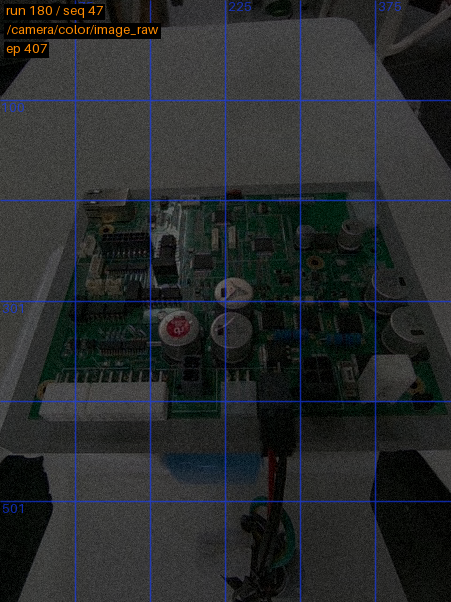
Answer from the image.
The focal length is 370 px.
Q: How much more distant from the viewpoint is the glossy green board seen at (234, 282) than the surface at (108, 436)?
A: 0.9 inches
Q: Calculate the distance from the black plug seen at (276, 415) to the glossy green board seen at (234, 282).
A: 2.5 inches
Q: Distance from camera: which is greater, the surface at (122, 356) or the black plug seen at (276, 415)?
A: the surface at (122, 356)
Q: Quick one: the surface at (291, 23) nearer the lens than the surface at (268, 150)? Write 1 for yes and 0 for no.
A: 0
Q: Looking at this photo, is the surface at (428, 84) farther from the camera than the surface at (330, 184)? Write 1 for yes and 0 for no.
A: 1
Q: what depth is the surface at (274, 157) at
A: 21.2 inches
